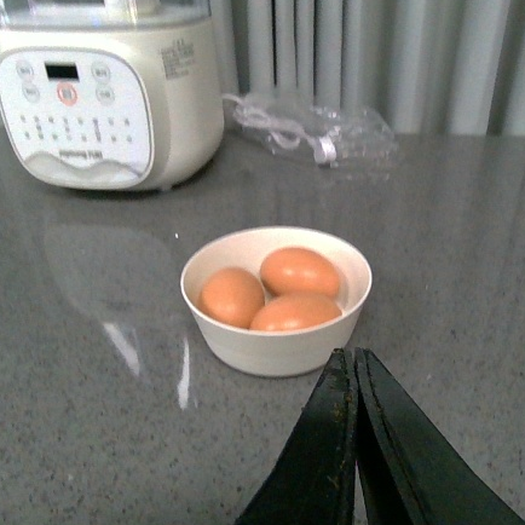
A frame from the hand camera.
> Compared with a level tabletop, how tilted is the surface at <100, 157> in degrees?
88
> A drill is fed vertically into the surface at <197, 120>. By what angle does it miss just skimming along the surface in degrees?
1
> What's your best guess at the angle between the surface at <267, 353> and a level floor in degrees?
75
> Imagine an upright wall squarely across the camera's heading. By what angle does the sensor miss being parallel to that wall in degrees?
32
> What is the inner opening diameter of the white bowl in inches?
4.3
